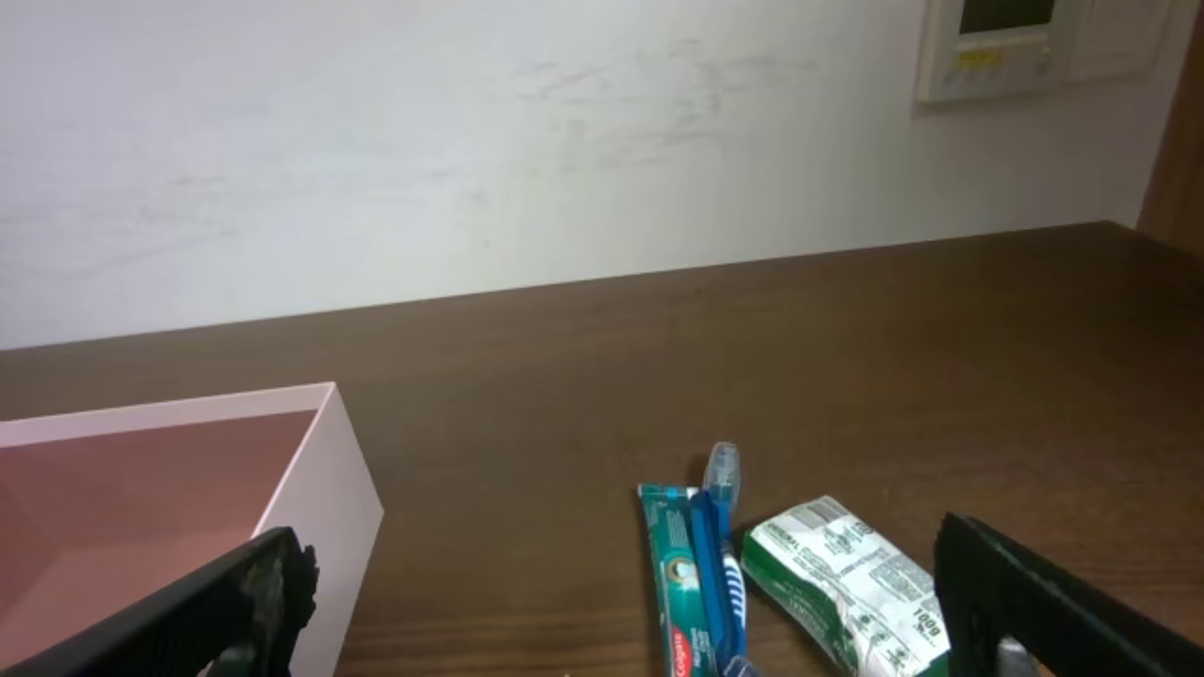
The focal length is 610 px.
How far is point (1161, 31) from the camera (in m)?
0.545
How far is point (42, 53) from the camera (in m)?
0.505
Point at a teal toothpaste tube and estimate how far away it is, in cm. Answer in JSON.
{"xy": [666, 499], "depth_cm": 32.8}
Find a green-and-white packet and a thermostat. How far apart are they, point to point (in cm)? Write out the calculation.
Green-and-white packet: at (834, 572), depth ≈ 25.4 cm
Thermostat: at (998, 40), depth ≈ 53.2 cm
Gap in the image plane ≈ 44.0 cm
Depth gap = 53.2 - 25.4 = 27.8 cm
Distance = √(gap in the image plane² + depth gap²) = √(44.0² + 27.8²) = 52.0 cm
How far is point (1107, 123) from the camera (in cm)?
58.4
